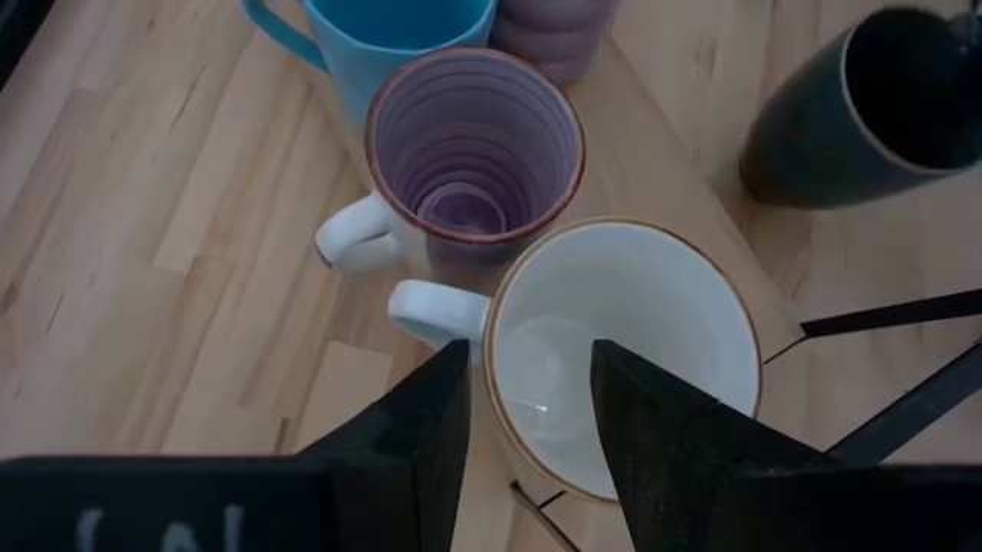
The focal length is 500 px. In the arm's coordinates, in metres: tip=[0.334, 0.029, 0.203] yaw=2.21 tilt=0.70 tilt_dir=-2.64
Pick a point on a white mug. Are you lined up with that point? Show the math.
White mug: pixel (663, 301)
Going straight down, the gripper lands at: (511, 393)
Offset right in the image ≈ 0.063 m
Offset up in the image ≈ 0.038 m
Image right, in the arm's axes = (cos(yaw), sin(yaw)) = (cos(2.21), sin(2.21)) = (-0.597, 0.803)
Image up, in the arm's axes = (-sin(yaw), cos(yaw)) = (-0.803, -0.597)
Move = offset right · image right + offset up · image up = 0.063 · (-0.597, 0.803) + 0.038 · (-0.803, -0.597) = (-0.068, 0.028) m
New position = tip + move = (0.334, 0.029) + (-0.068, 0.028) = (0.266, 0.057) m
Length of the move = √((-0.068)² + 0.028²) = 0.074 m
Lined up (within 0.02 m)? 0.074 ≥ 0.02, so no
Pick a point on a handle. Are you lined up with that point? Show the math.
Handle: pixel (438, 312)
Going straight down, the gripper lands at: (511, 393)
Offset right in the image ≈ -0.023 m
Offset up in the image ≈ 0.030 m
Image right, in the arm's axes = (cos(yaw), sin(yaw)) = (cos(2.21), sin(2.21)) = (-0.597, 0.803)
Image up, in the arm's axes = (-sin(yaw), cos(yaw)) = (-0.803, -0.597)
Move = offset right · image right + offset up · image up = -0.023 · (-0.597, 0.803) + 0.030 · (-0.803, -0.597) = (-0.010, -0.036) m
New position = tip + move = (0.334, 0.029) + (-0.010, -0.036) = (0.324, -0.007) m
Length of the move = √((-0.010)² + (-0.036)²) = 0.037 m
Lined up (within 0.02 m)? 0.037 ≥ 0.02, so no
